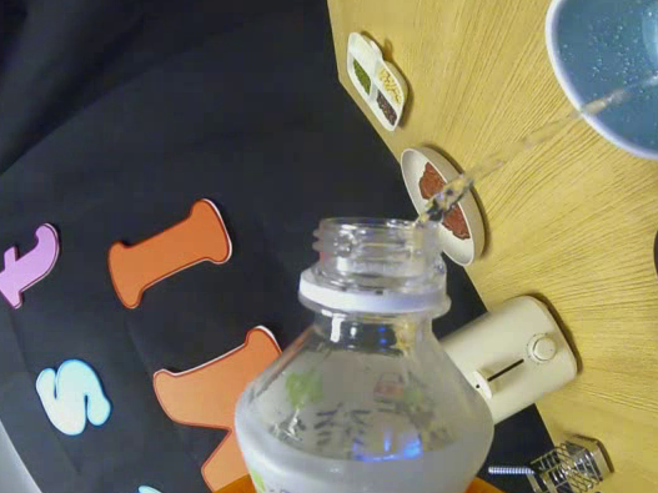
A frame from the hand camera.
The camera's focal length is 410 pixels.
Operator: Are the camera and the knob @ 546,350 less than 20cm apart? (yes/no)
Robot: no
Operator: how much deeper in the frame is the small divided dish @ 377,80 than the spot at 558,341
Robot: 21.4cm
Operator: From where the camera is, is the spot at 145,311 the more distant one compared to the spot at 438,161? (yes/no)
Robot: yes
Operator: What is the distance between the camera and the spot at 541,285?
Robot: 39.3cm
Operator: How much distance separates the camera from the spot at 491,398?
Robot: 34.2cm
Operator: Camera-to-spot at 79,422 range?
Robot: 76.3cm
